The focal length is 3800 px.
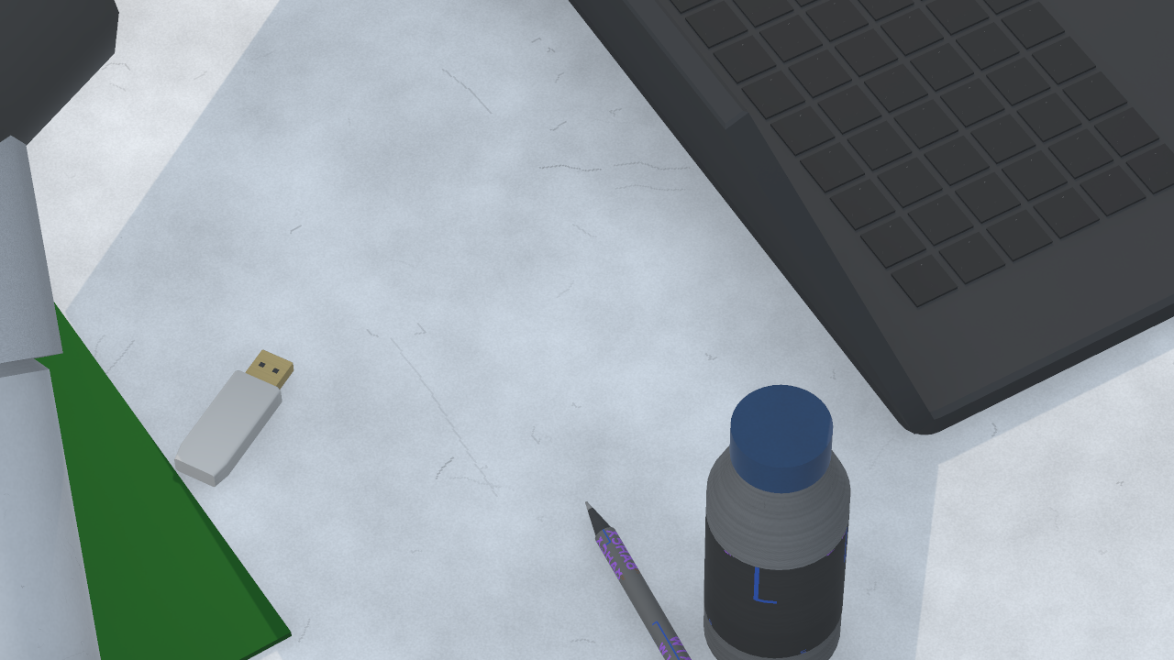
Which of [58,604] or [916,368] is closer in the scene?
[58,604]

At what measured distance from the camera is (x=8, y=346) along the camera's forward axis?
0.811m

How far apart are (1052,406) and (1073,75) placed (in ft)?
0.440

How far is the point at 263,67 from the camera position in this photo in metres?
1.340

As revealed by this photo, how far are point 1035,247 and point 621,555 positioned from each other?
0.183m

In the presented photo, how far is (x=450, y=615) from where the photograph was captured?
1.199 m

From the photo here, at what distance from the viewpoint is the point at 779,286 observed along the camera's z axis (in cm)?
127.7

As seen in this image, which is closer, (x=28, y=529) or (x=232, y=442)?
(x=28, y=529)

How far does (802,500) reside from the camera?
3.658 ft

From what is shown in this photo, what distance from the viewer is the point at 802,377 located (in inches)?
49.36

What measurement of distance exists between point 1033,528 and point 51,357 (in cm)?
32.8

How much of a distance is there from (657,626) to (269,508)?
13.5 cm

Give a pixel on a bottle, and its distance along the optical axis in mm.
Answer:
(776, 532), 1119 mm

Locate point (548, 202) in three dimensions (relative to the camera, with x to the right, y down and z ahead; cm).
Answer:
(-1.3, -4.4, 130.1)

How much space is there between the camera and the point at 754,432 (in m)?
1.108

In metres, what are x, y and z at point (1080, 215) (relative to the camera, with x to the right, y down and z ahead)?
(0.166, -0.038, 1.277)

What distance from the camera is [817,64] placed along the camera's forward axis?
4.330ft

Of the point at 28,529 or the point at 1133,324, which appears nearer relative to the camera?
the point at 28,529
